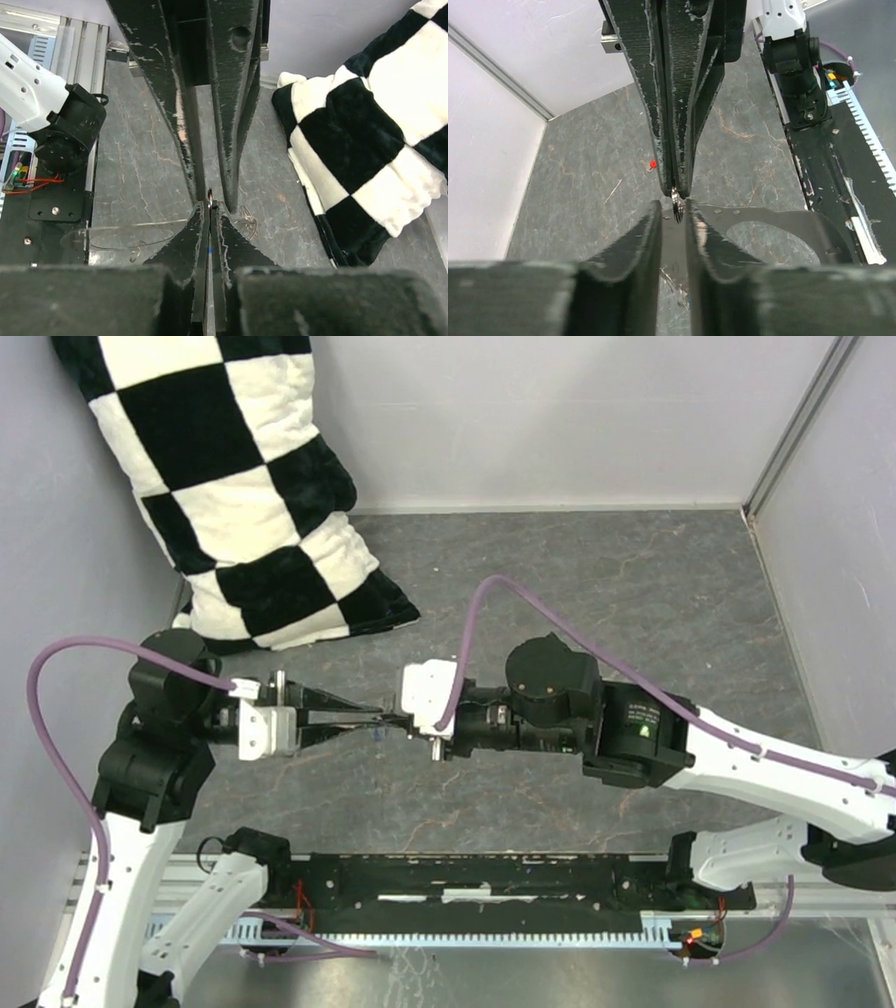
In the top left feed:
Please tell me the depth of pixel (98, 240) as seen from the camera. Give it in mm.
467 mm
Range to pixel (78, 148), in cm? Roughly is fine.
40 cm
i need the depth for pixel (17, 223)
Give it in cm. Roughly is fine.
43 cm
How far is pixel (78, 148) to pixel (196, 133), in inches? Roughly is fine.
12 in
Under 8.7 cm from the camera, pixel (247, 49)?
No
